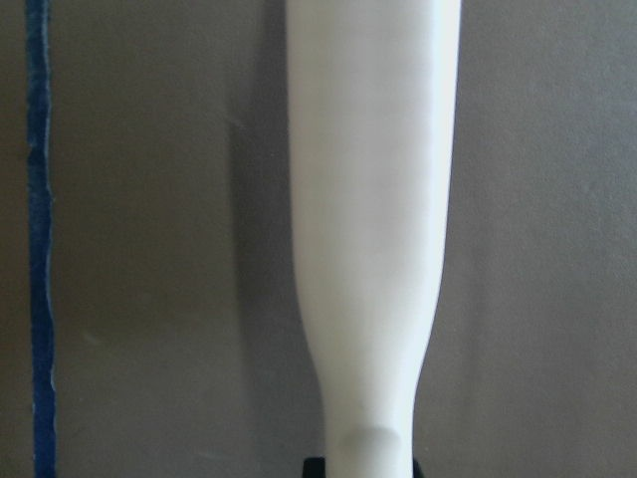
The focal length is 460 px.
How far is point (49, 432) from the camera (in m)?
0.200
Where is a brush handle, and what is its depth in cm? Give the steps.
Pixel: (372, 62)
Edges: (293, 238), (444, 238)
Apparent span = 444 - 293 = 151 px
Physical span ≈ 4.1 cm
Distance = focal length · physical span / apparent span = 460 · 4.1 / 151 = 12.5 cm
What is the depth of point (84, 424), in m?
0.200
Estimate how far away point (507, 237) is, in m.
0.191
